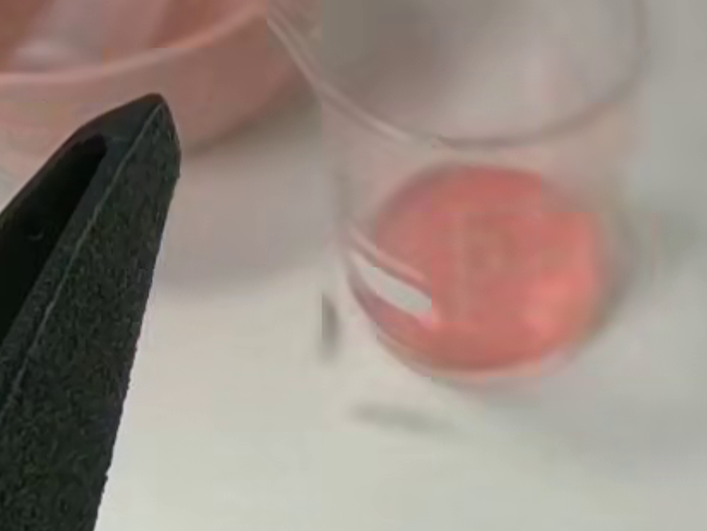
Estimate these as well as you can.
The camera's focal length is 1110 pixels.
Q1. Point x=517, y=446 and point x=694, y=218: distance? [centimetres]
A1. 9.1 cm.

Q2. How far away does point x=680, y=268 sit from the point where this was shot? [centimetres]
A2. 31.6 cm.

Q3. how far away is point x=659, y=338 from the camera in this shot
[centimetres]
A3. 30.5 cm.

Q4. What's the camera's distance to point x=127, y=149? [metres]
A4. 0.107 m.

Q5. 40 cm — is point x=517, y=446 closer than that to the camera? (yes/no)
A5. Yes.

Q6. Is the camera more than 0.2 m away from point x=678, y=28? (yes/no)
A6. Yes.

